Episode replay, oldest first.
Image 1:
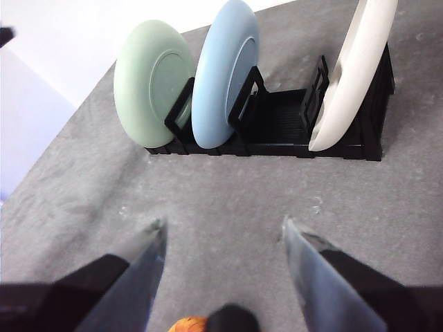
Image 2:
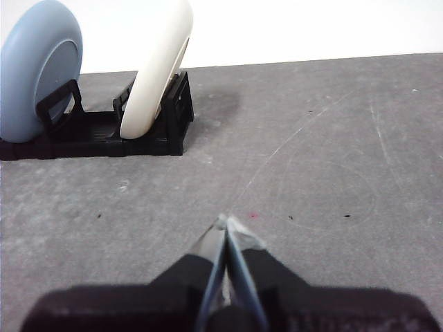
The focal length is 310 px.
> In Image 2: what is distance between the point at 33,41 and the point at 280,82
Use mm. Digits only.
419
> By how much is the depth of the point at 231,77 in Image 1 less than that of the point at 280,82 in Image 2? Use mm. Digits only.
247
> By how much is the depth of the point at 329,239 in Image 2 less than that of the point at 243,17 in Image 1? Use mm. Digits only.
95
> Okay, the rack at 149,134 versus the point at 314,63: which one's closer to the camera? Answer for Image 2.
rack at 149,134
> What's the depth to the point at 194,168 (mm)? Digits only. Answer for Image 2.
385
